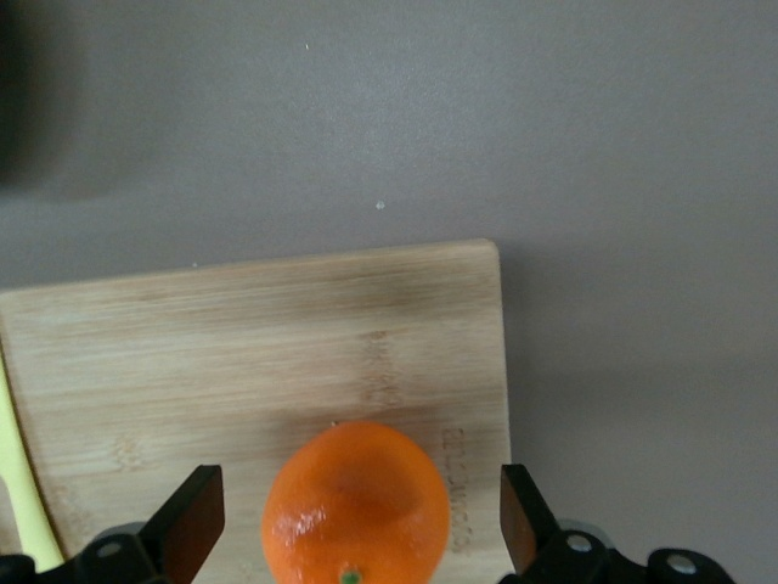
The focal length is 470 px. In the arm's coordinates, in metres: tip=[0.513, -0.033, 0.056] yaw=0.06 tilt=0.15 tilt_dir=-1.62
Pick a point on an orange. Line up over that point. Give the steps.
Orange: at (355, 499)
Where the gripper would land: (363, 474)
Offset right in the picture: about -0.002 m
Offset up in the picture: about -0.005 m
Picture right, in the arm's axes = (cos(yaw), sin(yaw)) = (cos(0.06), sin(0.06)) = (0.998, 0.060)
Picture up, in the arm's axes = (-sin(yaw), cos(yaw)) = (-0.060, 0.998)
Move = offset right * picture right + offset up * picture up = -0.002 * (0.998, 0.060) + (-0.005) * (-0.060, 0.998) = (-0.002, -0.005) m
Target = tip + move = (0.513, -0.033) + (-0.002, -0.005) = (0.511, -0.038) m
Distance to move = sqrt((-0.002)^2 + (-0.005)^2) = 0.005 m
Lined up already (within 0.02 m)? 0.005 < 0.02, so yes
